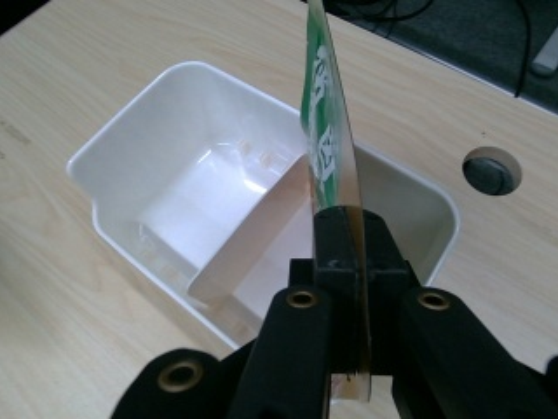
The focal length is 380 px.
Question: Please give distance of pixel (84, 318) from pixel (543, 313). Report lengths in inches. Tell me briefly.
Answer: The actual distance between pixel (84, 318) and pixel (543, 313) is close to 13.9 in.

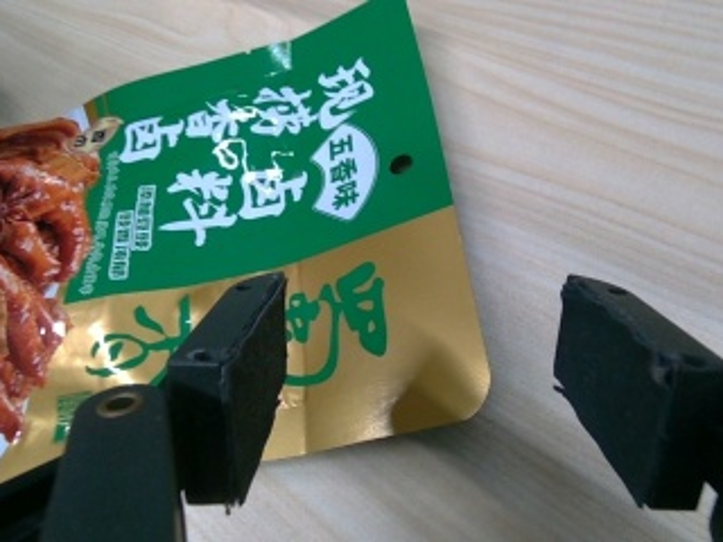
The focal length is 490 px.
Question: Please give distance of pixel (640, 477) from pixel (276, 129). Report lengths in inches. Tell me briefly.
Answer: The actual distance between pixel (640, 477) and pixel (276, 129) is close to 6.1 in.

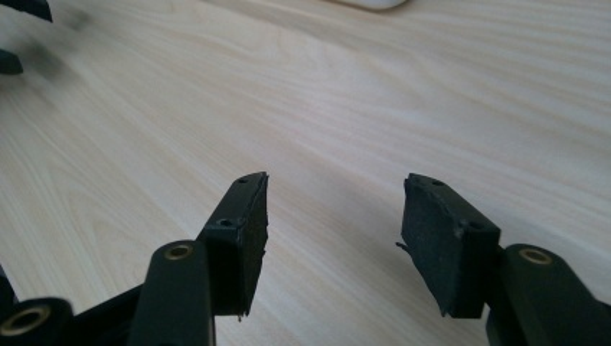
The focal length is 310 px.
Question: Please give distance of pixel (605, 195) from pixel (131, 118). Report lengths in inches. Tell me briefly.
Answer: The actual distance between pixel (605, 195) and pixel (131, 118) is close to 11.1 in.

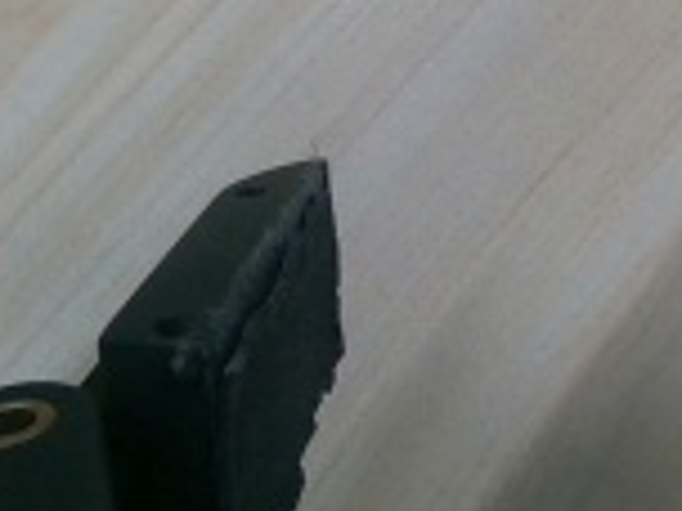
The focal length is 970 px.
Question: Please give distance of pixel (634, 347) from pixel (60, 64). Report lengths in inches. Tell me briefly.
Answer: The actual distance between pixel (634, 347) and pixel (60, 64) is close to 3.6 in.

